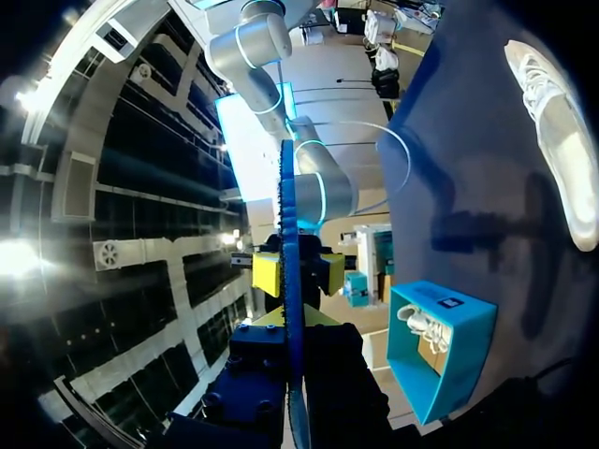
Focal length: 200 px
1. At what distance from the camera does the insole seen at (287, 215) appear in centimeters? No need to be exact. Format: JSON
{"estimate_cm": 8}
2. how about pixel (212, 191), is it farther than 200 centimeters from the camera
Format: JSON
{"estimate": true}
3. Between pixel (268, 165) and pixel (459, 277), which is nearer the lens? Format: JSON
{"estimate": "pixel (459, 277)"}
4. Under 20 centimeters from the camera, pixel (286, 155)? Format: JSON
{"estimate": true}
